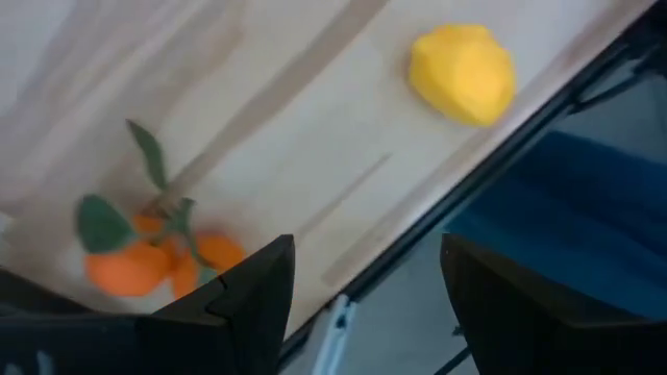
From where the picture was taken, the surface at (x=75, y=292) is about 21 centimetres away.
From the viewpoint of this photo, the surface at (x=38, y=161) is 18 centimetres away.
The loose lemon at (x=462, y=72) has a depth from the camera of 17 centimetres.
